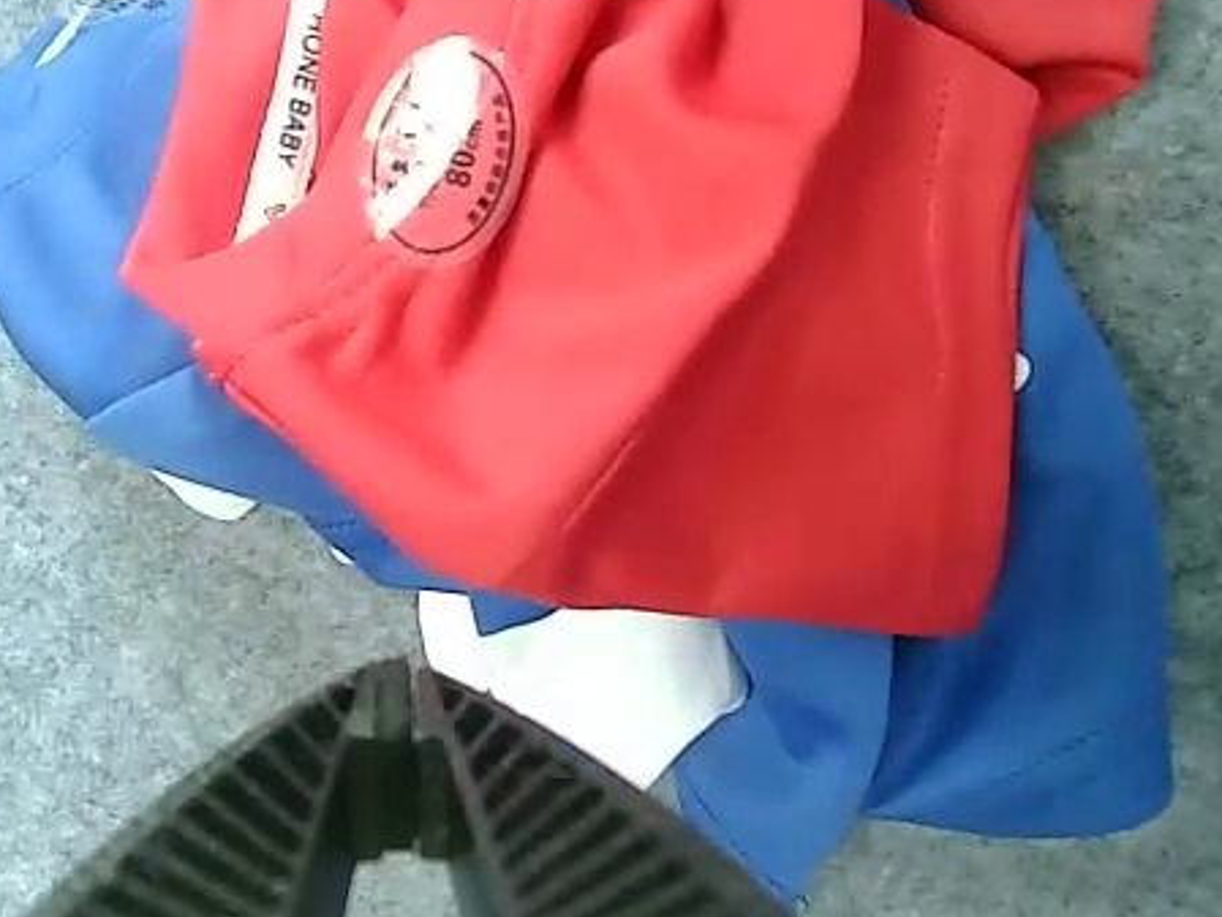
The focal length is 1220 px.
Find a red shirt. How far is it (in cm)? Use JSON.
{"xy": [630, 306], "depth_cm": 18.2}
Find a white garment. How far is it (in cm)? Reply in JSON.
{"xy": [624, 684], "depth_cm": 24.0}
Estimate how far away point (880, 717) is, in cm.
22.2
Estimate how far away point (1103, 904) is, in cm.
25.8
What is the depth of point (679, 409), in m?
0.189
